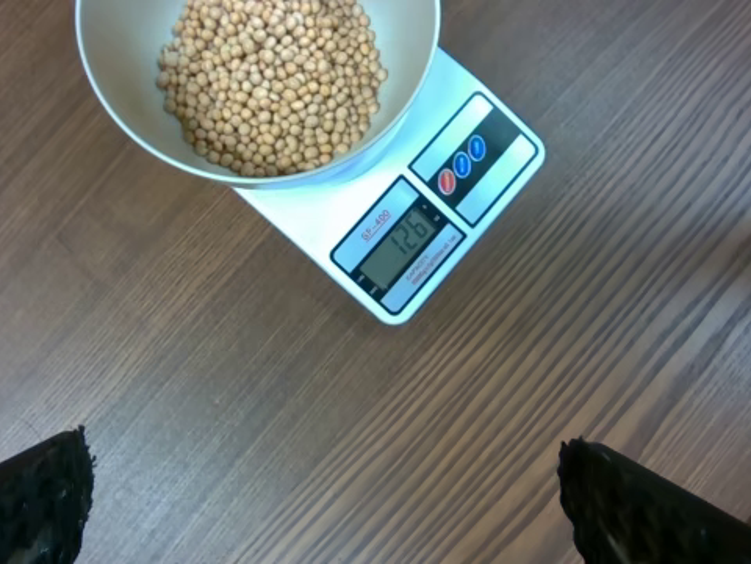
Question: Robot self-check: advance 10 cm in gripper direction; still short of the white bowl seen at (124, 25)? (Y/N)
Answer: Y.

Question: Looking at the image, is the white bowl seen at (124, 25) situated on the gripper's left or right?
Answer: Left.

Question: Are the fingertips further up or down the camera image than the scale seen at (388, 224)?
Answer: Down.

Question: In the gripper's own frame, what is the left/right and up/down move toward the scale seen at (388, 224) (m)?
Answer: 0.03 m to the right and 0.03 m down.

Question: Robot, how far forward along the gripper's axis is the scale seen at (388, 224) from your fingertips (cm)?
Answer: About 22 cm.

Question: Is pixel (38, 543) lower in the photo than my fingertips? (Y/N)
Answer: Y.

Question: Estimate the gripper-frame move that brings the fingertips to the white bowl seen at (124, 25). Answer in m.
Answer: 0.11 m to the left, 0.08 m up and 0.21 m forward.

